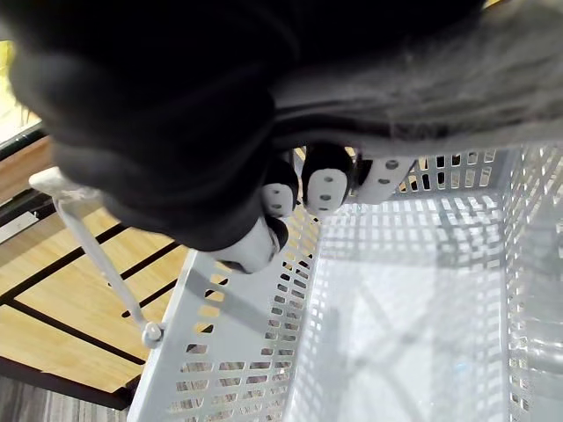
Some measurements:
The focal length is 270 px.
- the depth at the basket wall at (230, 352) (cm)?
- Approx. 22.2cm
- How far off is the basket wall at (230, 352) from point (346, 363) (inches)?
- Approx. 5.5in
